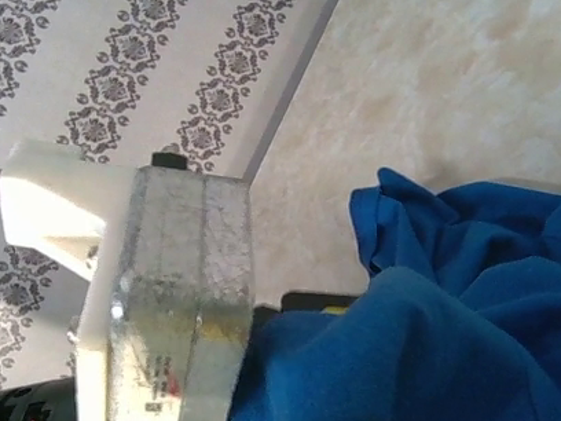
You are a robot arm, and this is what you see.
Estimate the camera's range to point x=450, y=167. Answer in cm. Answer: about 41.0 cm
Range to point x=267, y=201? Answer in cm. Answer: about 66.9 cm
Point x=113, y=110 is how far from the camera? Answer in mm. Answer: about 722 mm
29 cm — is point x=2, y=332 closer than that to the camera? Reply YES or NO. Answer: NO
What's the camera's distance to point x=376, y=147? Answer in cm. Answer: about 51.1 cm
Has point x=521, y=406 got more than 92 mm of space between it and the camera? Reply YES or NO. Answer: YES
